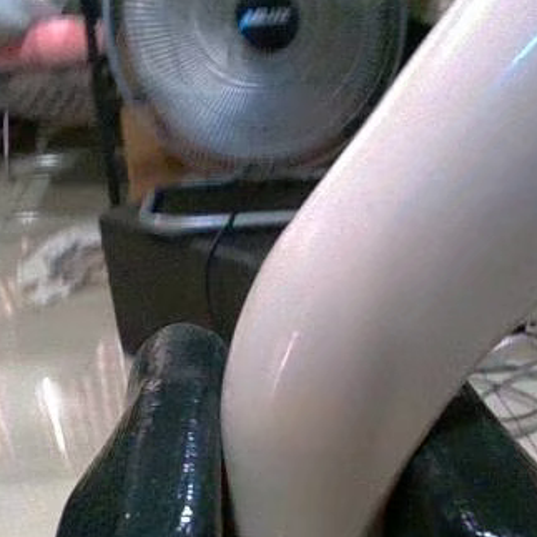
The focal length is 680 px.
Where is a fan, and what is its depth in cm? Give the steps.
Pixel: (255, 25)
Edges: (108, 49), (401, 49)
Apparent span = 401 - 108 = 293 px
Real span ≈ 42.0 cm
Depth = focal length * real span / apparent span = 680 * 42.0 / 293 = 97.5 cm
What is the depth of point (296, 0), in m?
0.92
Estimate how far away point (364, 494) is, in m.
0.07
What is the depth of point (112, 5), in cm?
90.9
